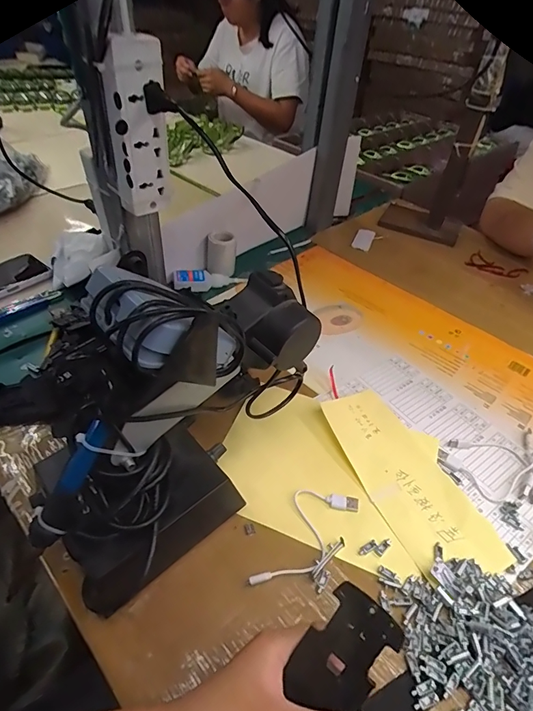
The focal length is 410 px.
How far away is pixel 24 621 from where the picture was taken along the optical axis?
2.447 ft

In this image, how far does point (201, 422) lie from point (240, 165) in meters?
0.961

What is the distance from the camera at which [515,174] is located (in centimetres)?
88.2

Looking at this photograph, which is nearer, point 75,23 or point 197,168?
point 75,23

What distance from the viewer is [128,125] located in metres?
0.410

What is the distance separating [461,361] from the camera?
55.8 centimetres

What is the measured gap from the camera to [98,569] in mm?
302

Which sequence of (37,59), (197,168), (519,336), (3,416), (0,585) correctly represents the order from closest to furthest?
(3,416)
(519,336)
(0,585)
(197,168)
(37,59)

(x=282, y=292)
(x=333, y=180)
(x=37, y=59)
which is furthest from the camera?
(x=37, y=59)

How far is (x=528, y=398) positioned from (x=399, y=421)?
181 millimetres

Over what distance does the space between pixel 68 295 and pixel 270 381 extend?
0.362 m

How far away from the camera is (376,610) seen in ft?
0.838

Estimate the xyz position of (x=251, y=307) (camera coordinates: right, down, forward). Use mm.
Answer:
(-12, -38, 330)

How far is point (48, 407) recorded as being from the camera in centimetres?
43.1

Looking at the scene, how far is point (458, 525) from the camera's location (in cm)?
39.1

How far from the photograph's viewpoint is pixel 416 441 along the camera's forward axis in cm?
45.6

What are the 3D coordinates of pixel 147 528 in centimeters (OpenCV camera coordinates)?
(-8.9, 13.0, 31.0)

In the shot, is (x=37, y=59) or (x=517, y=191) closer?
(x=517, y=191)

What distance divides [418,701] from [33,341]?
1.743 ft

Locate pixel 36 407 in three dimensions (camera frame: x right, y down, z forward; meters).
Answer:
(-0.244, 0.055, 0.439)

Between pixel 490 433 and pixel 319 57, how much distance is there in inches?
23.57

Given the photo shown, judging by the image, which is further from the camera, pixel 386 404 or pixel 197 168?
pixel 197 168

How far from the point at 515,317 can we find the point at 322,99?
0.460 meters
